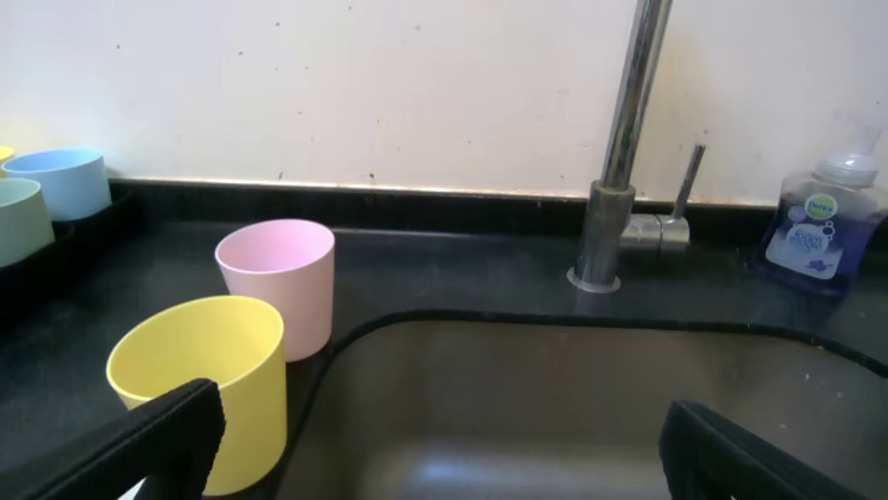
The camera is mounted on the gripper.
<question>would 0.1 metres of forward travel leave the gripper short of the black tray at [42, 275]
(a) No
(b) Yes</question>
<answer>b</answer>
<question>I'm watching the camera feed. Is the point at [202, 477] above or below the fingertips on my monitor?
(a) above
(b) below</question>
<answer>b</answer>
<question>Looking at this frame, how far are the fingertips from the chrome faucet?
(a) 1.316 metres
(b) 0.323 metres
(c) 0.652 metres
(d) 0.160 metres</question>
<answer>b</answer>
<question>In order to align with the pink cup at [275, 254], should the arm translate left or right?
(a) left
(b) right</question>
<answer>a</answer>
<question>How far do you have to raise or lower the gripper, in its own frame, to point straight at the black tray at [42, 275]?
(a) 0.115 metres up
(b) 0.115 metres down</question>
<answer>b</answer>
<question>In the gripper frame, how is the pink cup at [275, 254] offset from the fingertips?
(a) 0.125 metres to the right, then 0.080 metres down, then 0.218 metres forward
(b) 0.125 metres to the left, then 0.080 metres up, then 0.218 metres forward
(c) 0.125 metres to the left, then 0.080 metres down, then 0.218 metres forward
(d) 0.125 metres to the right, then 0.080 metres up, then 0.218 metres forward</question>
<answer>c</answer>
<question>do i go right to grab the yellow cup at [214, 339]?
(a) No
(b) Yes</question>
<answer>a</answer>
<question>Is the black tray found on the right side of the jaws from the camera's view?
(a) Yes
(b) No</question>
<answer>b</answer>
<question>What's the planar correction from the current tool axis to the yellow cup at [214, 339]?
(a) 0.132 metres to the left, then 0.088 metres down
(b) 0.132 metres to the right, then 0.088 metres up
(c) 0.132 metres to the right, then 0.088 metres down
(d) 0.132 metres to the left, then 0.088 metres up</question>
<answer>a</answer>
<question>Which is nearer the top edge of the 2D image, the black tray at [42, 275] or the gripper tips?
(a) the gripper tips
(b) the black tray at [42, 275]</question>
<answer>b</answer>
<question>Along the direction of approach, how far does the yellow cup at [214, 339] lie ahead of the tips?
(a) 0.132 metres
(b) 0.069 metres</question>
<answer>a</answer>
